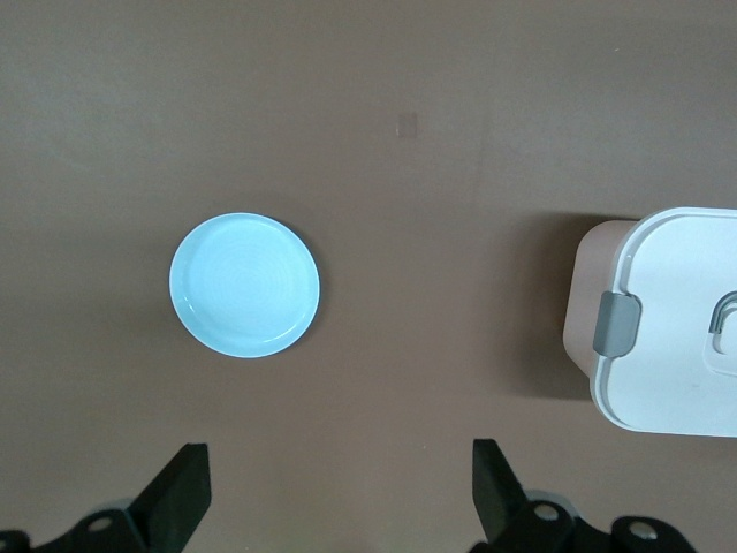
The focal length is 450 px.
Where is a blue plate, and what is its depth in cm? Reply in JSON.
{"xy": [247, 286], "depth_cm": 56.9}
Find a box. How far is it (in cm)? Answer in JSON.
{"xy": [663, 323], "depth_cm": 43.9}
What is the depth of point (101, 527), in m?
0.101
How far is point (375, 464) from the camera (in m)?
0.633
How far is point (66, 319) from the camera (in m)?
0.575
